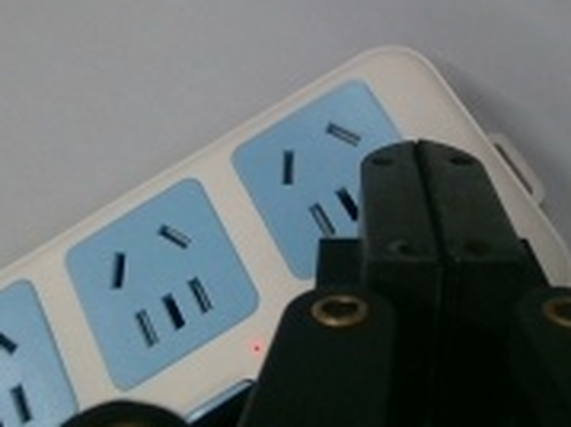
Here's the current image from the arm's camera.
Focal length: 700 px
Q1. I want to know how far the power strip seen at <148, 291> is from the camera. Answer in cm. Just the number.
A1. 14.8

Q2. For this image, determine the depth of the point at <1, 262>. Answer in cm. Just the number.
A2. 19.3

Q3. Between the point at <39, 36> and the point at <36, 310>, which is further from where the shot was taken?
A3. point at <39, 36>

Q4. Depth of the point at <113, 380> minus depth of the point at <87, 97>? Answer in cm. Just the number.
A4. -5.7

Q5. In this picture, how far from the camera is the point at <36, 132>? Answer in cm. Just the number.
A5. 20.2

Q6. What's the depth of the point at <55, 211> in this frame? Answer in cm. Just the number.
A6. 19.3

